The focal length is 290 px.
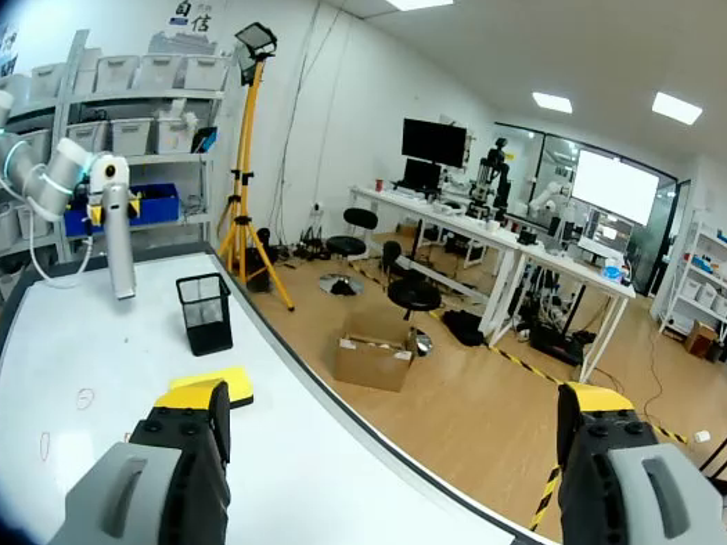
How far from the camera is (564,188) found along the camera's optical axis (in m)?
2.204

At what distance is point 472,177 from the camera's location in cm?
470.3

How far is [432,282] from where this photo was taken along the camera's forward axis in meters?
2.713

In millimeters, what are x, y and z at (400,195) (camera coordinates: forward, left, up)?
(2368, -306, 642)

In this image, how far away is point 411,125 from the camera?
2.334 meters

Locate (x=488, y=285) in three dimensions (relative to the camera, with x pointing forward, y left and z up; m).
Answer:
(2.890, -1.311, -0.147)

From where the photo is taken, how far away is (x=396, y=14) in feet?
6.925

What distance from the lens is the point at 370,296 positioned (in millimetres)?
2311

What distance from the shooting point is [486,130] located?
4.809 meters

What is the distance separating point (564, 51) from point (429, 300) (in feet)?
9.403

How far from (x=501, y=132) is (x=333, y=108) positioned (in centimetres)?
392.8

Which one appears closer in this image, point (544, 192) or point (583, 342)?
point (583, 342)

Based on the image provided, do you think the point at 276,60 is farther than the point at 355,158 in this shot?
No

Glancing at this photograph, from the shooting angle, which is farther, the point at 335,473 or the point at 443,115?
the point at 443,115

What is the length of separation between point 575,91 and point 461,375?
3832mm

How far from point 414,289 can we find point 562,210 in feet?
5.983

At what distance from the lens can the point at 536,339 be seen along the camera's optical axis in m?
1.903
